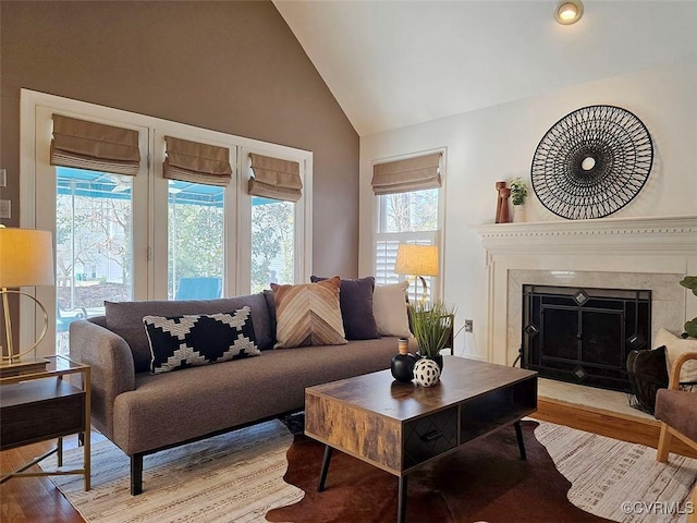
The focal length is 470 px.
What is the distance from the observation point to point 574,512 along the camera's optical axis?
1.96 meters

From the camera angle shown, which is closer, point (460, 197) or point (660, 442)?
point (660, 442)

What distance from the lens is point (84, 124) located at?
11.0 feet

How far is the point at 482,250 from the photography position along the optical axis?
4.45 meters

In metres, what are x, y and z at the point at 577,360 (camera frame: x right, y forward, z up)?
(1.88, 3.85, -0.81)

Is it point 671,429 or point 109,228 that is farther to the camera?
point 109,228

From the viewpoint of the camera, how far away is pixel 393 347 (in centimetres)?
334

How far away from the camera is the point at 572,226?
375cm

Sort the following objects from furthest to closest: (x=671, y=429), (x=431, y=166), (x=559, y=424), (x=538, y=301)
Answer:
(x=431, y=166), (x=538, y=301), (x=559, y=424), (x=671, y=429)

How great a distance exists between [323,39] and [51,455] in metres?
4.12

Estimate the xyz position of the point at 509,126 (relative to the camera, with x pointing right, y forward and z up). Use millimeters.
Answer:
(1477, 4312, 1237)

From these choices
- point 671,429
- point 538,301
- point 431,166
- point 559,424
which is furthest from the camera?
point 431,166

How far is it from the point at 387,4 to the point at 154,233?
9.03ft

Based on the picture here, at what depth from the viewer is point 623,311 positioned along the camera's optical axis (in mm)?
3615

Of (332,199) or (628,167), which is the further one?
(332,199)

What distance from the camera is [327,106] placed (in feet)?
17.0

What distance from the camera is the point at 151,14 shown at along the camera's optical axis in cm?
371

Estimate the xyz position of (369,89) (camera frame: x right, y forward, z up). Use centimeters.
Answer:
(22, 494, 181)

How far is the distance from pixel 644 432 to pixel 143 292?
3664mm

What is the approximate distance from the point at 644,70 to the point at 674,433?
2.68 metres

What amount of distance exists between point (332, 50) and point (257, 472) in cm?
399

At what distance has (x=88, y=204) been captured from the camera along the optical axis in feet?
11.3

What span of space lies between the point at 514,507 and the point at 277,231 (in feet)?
11.1
